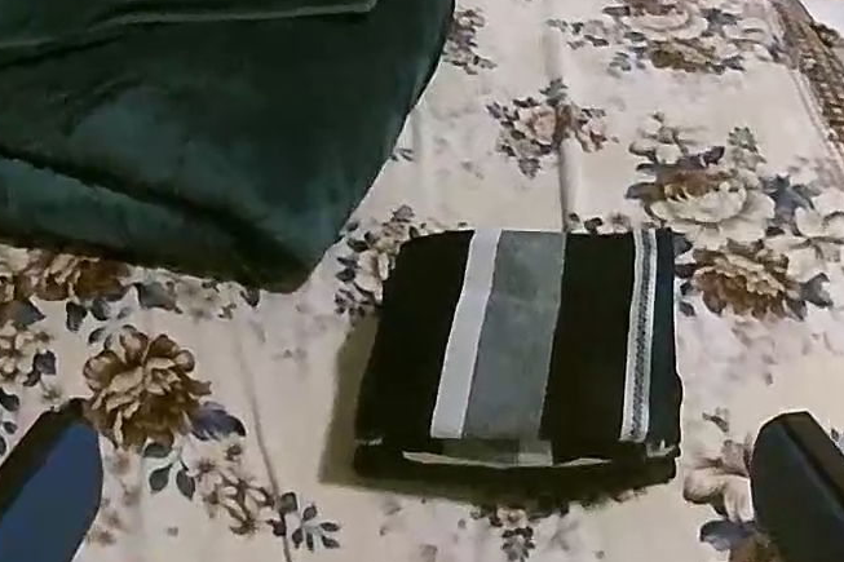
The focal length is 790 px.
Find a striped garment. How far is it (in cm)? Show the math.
Location: (520, 361)
Edges: (368, 364), (675, 362)
Size in pixels = sqrt((675 - 368)^2 + (364 - 362)^2) = 307 px
Real size ≈ 27.2 cm
Depth = focal length * real size / size in pixels = 790 * 27.2 / 307 = 70.0 cm
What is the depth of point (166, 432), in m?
0.743
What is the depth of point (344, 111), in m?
0.986
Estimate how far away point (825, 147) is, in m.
1.104
